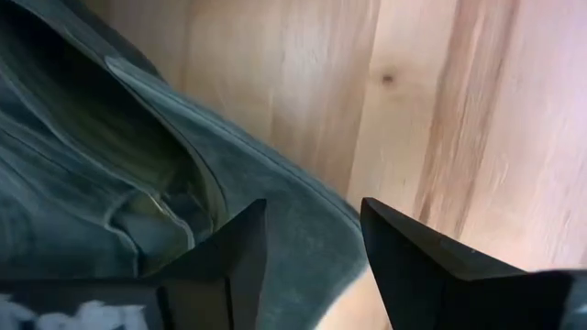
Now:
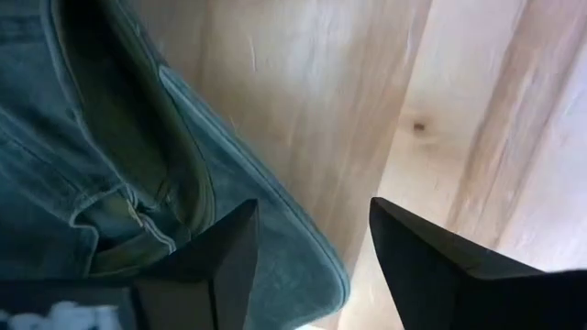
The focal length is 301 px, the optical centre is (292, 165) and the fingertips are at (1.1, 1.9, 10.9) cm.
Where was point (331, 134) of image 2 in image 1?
[308, 96]
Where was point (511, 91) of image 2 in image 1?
[465, 41]
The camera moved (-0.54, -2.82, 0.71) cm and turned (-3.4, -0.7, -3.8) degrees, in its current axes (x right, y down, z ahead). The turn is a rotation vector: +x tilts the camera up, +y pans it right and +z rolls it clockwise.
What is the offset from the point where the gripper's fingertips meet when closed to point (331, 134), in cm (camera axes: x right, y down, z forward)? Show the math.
Match in image 1: (308, 96)
Lens distortion: small
Without the rotation = (308, 96) rotated by (3.4, 0.7, 3.8) degrees = (317, 78)
Shift in y = 78 − 134 = -56 px
Pixels from centre = 78 − 165 = -87 px
Depth = (focal length × move down − pixels from centre × move ahead) ÷ shift = (301 × (-2.82) − (-87) × 0.71) ÷ (-56) = (-848.82 − (-61.77)) ÷ (-56) = -787.05 ÷ (-56) = 14.1 cm
Right of the camera = (x − centre x) × depth ÷ focal length = (331 − 292) × 14.1 ÷ 301 = 1.8 cm
Down from the camera = (y − centre y) × depth ÷ focal length = (134 − 165) × 14.1 ÷ 301 = -1.5 cm
Offset = (right, down, depth) − fingertips = (1.8, -1.5, 14.1) − (1.1, 1.9, 10.9) = (0.7, -3.4, 3.2) cm
Between the fingers? no
